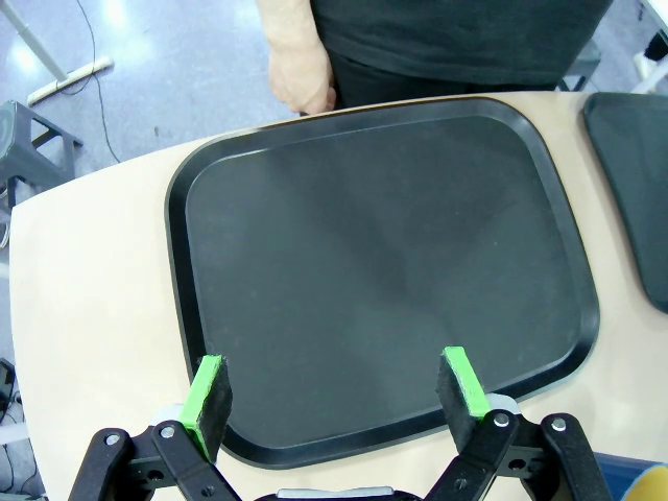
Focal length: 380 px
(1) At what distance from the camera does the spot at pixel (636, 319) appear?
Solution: Estimated at 11.5 in.
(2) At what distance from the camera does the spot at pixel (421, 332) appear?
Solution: Estimated at 11.0 in.
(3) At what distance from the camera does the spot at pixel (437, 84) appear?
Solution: Estimated at 15.3 in.
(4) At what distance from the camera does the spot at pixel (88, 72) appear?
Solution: Estimated at 50.3 in.
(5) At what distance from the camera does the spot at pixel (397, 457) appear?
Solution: Estimated at 10.3 in.
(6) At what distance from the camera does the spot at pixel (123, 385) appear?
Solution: Estimated at 10.4 in.
